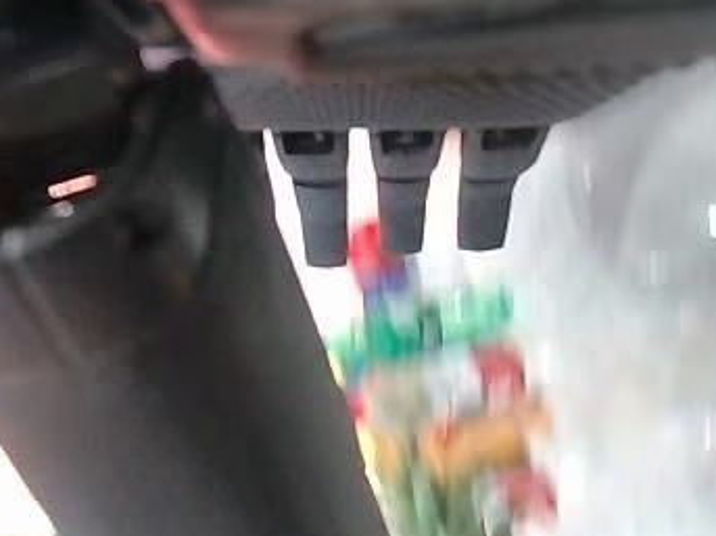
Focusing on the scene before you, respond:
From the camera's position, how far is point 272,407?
0.204ft

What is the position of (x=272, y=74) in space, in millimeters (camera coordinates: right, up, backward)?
(-9, 20, -66)

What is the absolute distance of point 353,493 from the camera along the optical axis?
0.246 ft

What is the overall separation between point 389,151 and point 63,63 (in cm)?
10.5

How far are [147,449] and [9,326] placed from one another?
0.056 ft

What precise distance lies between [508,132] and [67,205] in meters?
0.096

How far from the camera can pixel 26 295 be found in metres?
0.048

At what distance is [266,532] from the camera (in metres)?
0.064

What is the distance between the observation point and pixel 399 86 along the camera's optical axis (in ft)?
0.245

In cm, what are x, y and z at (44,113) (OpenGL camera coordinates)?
(-2.4, 1.2, -4.9)

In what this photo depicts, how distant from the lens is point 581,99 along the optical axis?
7.6cm

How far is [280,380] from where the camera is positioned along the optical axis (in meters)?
0.063

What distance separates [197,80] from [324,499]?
46 mm

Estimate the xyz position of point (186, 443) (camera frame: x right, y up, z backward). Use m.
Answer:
(-0.016, -0.017, -0.058)

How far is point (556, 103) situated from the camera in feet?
0.255

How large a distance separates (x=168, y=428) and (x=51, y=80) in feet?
0.101

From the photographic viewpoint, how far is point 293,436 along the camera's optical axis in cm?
6.5
